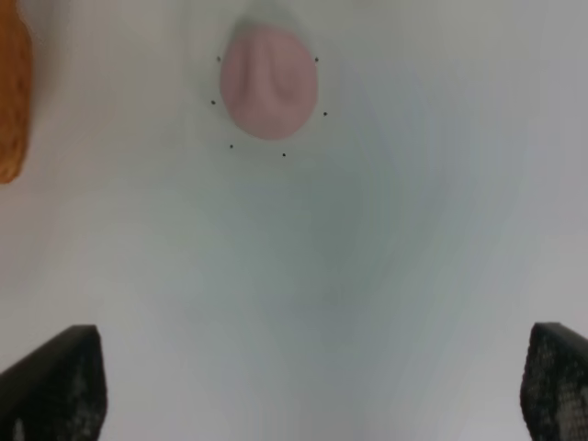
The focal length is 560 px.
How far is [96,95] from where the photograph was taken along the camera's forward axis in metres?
0.401

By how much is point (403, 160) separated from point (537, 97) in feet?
0.343

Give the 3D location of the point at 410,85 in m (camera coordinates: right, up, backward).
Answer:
(0.081, 0.097, -0.401)

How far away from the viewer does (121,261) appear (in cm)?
38.0

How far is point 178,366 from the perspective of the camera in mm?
369

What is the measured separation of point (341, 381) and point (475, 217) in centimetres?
14.3

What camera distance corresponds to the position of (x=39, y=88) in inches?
15.62

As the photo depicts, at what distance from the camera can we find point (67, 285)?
37.8cm

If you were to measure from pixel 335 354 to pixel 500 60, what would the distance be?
23.8 cm

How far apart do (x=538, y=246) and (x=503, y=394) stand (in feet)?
0.329

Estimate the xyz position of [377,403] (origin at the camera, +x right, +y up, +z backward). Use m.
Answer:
(0.053, -0.118, -0.365)

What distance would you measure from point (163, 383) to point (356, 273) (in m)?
0.146

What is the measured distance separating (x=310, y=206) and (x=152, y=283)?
4.70 inches

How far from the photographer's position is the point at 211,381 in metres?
0.368

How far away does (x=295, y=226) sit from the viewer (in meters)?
0.383

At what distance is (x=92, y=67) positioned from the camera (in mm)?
405

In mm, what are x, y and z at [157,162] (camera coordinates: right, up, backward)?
(-97, 41, -392)

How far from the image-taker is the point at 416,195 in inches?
15.20
